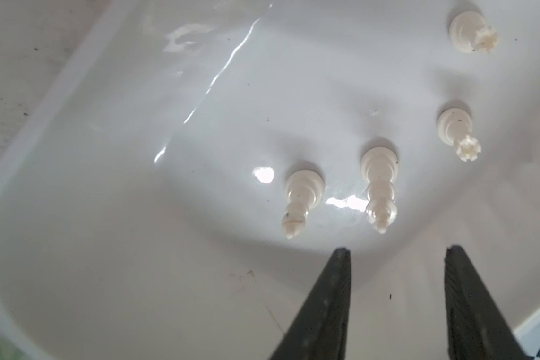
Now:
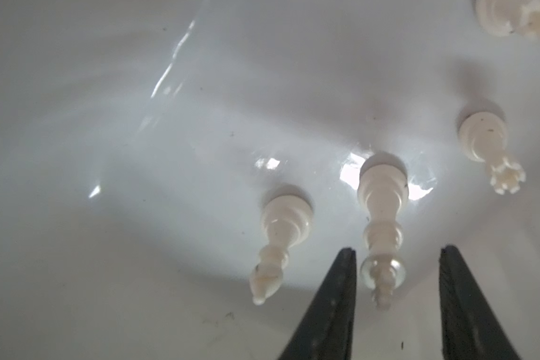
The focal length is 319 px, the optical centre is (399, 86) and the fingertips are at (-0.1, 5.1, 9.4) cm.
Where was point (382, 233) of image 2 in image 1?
[380, 188]
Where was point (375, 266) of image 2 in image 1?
[375, 206]
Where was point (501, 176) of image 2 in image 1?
[465, 149]
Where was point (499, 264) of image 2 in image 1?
[467, 223]
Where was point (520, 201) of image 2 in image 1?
[483, 176]
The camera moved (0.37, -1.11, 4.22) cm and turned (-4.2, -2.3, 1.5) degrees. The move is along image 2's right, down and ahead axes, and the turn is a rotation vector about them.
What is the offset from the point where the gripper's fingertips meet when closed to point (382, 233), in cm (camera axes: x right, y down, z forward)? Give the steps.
Same point in image 1: (380, 188)
Lens distortion: small
Without the rotation = (380, 188) rotated by (4.2, 2.3, -1.5) degrees = (395, 163)
Disparity in y = 163 - 233 = -70 px
Pixels from centre = 163 - 86 = 77 px
Depth = (focal length * move down - pixels from centre * move ahead) / disparity = (319 * (-1.11) - 77 * 4.22) / (-70) = (-354.09 - 324.94) / (-70) = -679.03 / (-70) = 9.7 cm
Right of the camera: about -0.5 cm
Down from the camera: about 4.2 cm
From the fingertips = (right, down, depth) - fingertips = (-0.5, 4.2, 9.7) - (-0.1, 5.1, 9.4) = (-0.4, -0.9, 0.3) cm
If I closed now, would that point be between the fingertips? maybe
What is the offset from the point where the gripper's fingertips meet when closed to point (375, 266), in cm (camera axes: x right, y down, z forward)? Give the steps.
Same point in image 1: (375, 206)
Lens distortion: small
Without the rotation = (375, 206) rotated by (4.2, 2.3, -1.5) degrees = (391, 180)
Disparity in y = 180 - 266 = -86 px
Pixels from centre = 180 - 86 = 94 px
Depth = (focal length * move down - pixels from centre * move ahead) / disparity = (319 * (-1.11) - 94 * 4.22) / (-86) = (-354.09 - 396.68) / (-86) = -750.77 / (-86) = 8.7 cm
Right of the camera: about -0.7 cm
Down from the camera: about 4.6 cm
From the fingertips = (right, down, depth) - fingertips = (-0.7, 4.6, 8.7) - (-0.1, 5.1, 9.4) = (-0.6, -0.5, -0.7) cm
If I closed now, would that point be between the fingertips? yes
